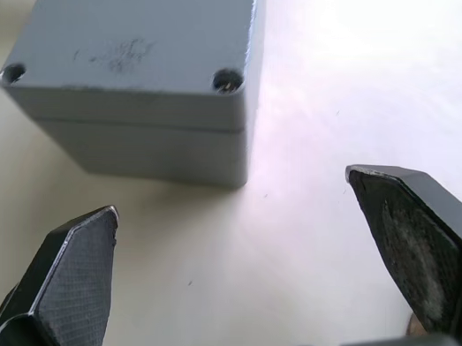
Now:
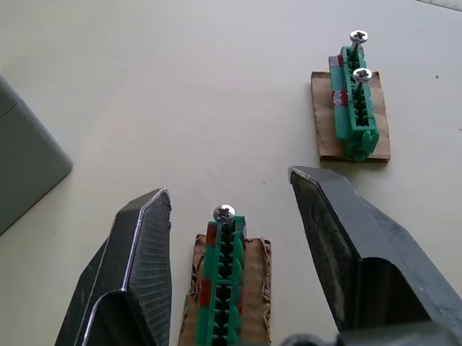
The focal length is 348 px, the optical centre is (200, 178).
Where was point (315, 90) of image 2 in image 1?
out of view
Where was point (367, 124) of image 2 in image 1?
out of view
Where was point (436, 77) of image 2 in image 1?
out of view
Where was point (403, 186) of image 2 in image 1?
out of view
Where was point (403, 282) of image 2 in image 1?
on the gripper
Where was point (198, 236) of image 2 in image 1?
hidden
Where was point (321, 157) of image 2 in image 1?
out of view
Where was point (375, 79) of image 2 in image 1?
out of view
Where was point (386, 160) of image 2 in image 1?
out of view
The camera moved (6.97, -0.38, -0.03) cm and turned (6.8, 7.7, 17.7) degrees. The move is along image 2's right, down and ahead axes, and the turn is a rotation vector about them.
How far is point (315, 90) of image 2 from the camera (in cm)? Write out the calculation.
Match in image 1: out of view, so can't triangulate
Estimated depth ~ 15.3 cm
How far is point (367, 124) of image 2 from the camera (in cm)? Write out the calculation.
Match in image 1: out of view, so can't triangulate
Estimated depth ~ 12.7 cm
